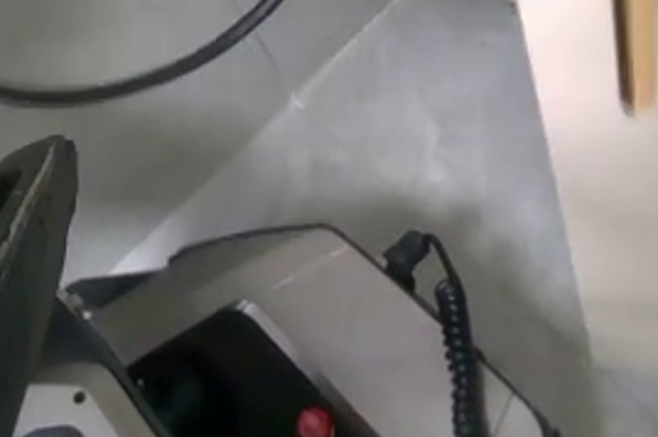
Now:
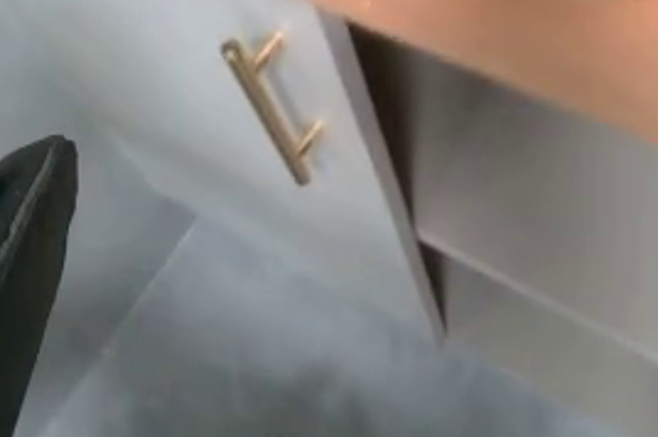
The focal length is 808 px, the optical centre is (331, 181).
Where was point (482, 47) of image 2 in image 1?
out of view
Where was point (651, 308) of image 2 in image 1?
out of view
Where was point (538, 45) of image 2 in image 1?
out of view
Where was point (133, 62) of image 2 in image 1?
out of view
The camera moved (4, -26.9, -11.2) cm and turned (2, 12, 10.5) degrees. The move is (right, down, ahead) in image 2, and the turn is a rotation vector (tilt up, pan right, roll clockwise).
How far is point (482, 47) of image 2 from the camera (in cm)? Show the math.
In image 1: out of view, so can't triangulate
Depth ~ 26.5 cm
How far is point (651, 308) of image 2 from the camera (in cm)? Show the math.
In image 1: out of view, so can't triangulate
Depth ~ 58.0 cm
